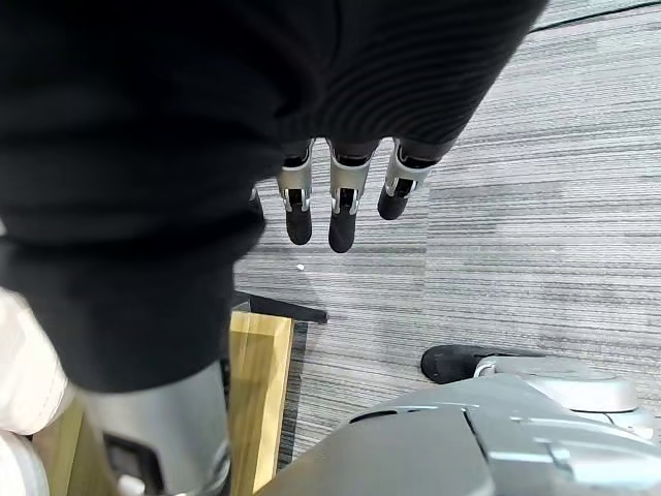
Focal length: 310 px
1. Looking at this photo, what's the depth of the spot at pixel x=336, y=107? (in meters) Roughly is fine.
0.07 m
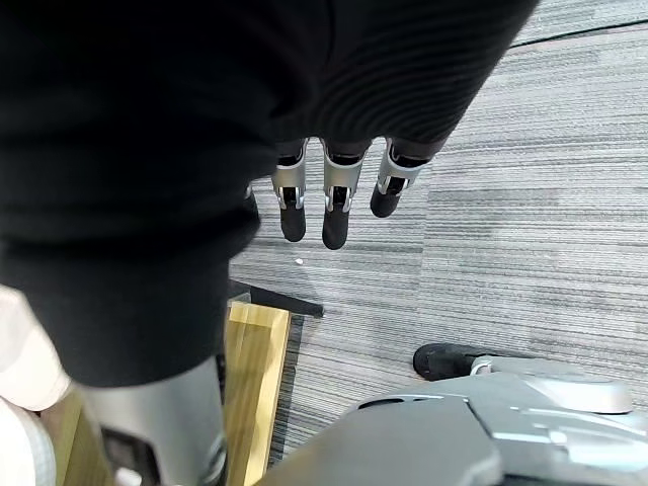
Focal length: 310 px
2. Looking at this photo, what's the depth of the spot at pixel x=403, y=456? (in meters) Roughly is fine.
0.08 m
